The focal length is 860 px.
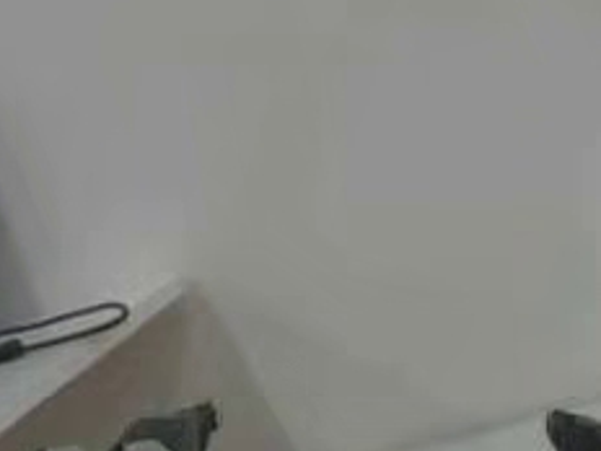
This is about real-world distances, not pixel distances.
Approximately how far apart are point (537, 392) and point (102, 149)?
1.382ft

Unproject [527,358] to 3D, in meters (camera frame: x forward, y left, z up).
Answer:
(0.690, -0.187, -0.109)

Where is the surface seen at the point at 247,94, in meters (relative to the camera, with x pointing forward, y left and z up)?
(0.707, 0.043, 0.108)

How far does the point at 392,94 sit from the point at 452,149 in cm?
6.4

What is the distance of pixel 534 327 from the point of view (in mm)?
684

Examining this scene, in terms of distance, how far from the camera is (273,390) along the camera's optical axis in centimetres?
74.8

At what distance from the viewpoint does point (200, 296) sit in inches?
29.45

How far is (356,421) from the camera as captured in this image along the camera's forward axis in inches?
28.93

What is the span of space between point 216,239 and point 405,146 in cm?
18.1

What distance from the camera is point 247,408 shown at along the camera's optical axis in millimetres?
756

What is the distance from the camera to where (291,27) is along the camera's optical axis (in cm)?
68.9

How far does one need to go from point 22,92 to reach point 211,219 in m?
0.201

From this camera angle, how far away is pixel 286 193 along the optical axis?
714 mm

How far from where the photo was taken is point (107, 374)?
0.780 metres

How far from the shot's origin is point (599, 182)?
65.3 cm

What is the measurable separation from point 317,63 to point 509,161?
17.3 cm

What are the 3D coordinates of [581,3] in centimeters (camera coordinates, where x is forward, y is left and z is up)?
(63.4, -21.4, 16.8)

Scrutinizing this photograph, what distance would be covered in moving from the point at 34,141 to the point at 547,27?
1.458 feet
